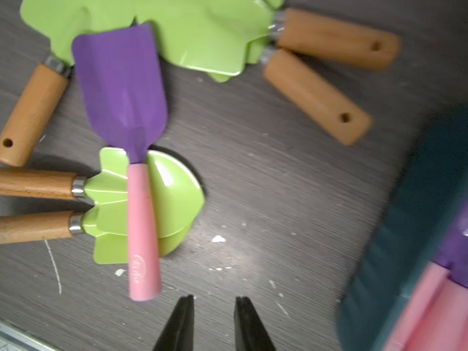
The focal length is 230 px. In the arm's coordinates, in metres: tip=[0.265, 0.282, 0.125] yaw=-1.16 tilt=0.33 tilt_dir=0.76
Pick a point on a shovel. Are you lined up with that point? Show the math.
Shovel: pixel (70, 4)
Going straight down, the gripper lands at: (235, 217)
Gap right in the image ≈ -0.131 m
Gap up in the image ≈ 0.163 m
Image right, in the arm's axes = (cos(yaw), sin(yaw)) = (cos(-1.16), sin(-1.16)) = (0.399, -0.917)
Image up, in the arm's axes = (-sin(yaw), cos(yaw)) = (0.917, 0.399)
Move = gap right · image right + gap up · image up = -0.131 · (0.399, -0.917) + 0.163 · (0.917, 0.399) = (0.097, 0.185) m
Goal = tip + move = (0.265, 0.282) + (0.097, 0.185) = (0.362, 0.467) m
Distance to move = √(0.097² + 0.185²) = 0.209 m
Lined up (within 0.02 m)? 0.209 ≥ 0.02, so no
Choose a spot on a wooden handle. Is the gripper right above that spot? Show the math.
Wooden handle: pixel (317, 97)
Going straight down, the gripper lands at: (235, 217)
Gap right in the image ≈ 0.056 m
Gap up in the image ≈ 0.091 m
Image right, in the arm's axes = (cos(yaw), sin(yaw)) = (cos(-1.16), sin(-1.16)) = (0.399, -0.917)
Image up, in the arm's axes = (-sin(yaw), cos(yaw)) = (0.917, 0.399)
Move = gap right · image right + gap up · image up = 0.056 · (0.399, -0.917) + 0.091 · (0.917, 0.399) = (0.106, -0.015) m
Goal = tip + move = (0.265, 0.282) + (0.106, -0.015) = (0.371, 0.267) m
Distance to move = √(0.106² + (-0.015)²) = 0.107 m
Lined up (within 0.02 m)? 0.107 ≥ 0.02, so no
